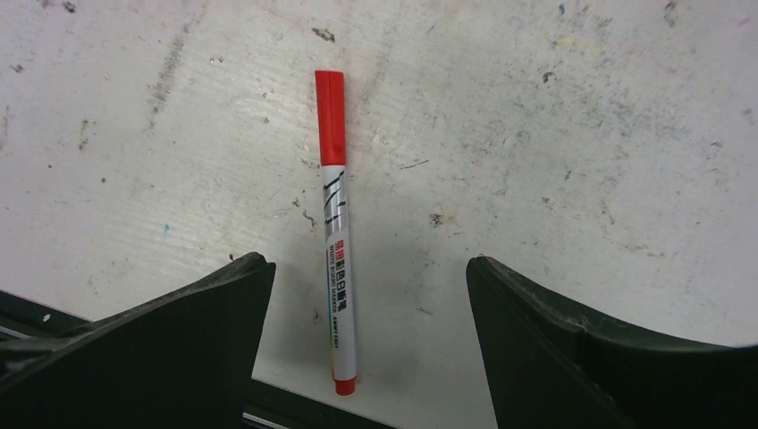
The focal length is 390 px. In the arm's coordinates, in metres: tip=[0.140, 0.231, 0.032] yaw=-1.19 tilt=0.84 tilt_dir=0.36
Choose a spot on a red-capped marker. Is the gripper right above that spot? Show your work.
Red-capped marker: pixel (337, 241)
Where the gripper would land: (367, 252)
Offset right in the image: about -0.014 m
Offset up in the image: about 0.006 m
Image right, in the arm's axes = (cos(yaw), sin(yaw)) = (cos(-1.19), sin(-1.19)) = (0.372, -0.928)
Image up, in the arm's axes = (-sin(yaw), cos(yaw)) = (0.928, 0.372)
Move = offset right * image right + offset up * image up = -0.014 * (0.372, -0.928) + 0.006 * (0.928, 0.372) = (0.000, 0.015) m
Target = tip + move = (0.140, 0.231) + (0.000, 0.015) = (0.140, 0.246) m
Distance to move = sqrt(0.000^2 + 0.015^2) = 0.015 m
Lined up (within 0.02 m)? 0.015 < 0.02, so yes
